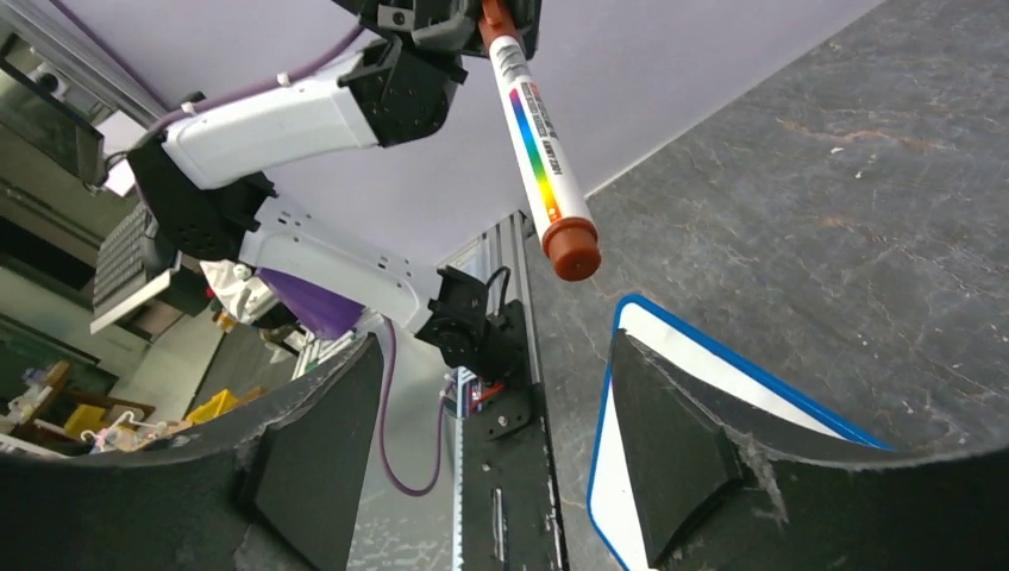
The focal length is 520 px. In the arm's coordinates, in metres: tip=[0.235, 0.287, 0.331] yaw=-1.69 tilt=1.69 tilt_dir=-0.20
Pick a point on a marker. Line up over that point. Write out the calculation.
Marker: pixel (562, 219)
Where the gripper would land: below the image
Offset right in the image ≈ 0.046 m
Offset up in the image ≈ -0.022 m (as if seen from straight overhead; perspective puts the point's pixel above the landing spot)
Image right, in the arm's axes = (cos(yaw), sin(yaw)) = (cos(-1.69), sin(-1.69)) = (-0.119, -0.993)
Image up, in the arm's axes = (-sin(yaw), cos(yaw)) = (0.993, -0.119)
Move = offset right × image right + offset up × image up = 0.046 × (-0.119, -0.993) + (-0.022) × (0.993, -0.119) = (-0.027, -0.043) m
Target = tip + move = (0.235, 0.287) + (-0.027, -0.043) = (0.208, 0.244) m
Distance to move = √((-0.027)² + (-0.043)²) = 0.051 m
Lined up before moving (within 0.02 m)? 0.051 ≥ 0.02, so no
